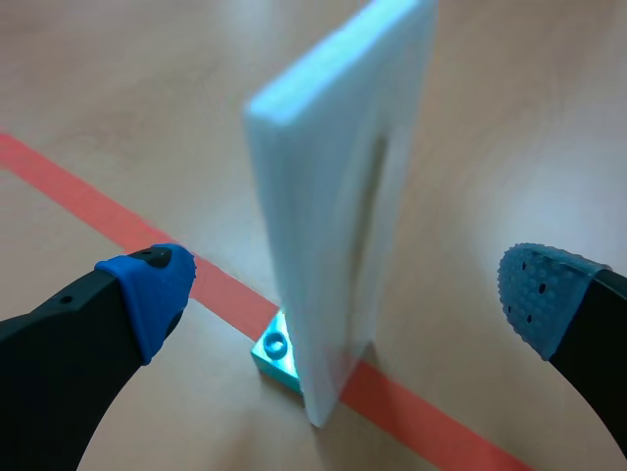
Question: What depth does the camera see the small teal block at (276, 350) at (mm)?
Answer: 151 mm

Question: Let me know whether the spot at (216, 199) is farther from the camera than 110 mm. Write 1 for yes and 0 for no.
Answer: 1

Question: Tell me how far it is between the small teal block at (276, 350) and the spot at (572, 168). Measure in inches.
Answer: 8.4 in

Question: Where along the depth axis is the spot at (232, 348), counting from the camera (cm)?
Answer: 17.2 cm

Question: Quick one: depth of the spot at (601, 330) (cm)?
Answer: 8.0 cm

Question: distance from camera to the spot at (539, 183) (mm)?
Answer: 229 mm

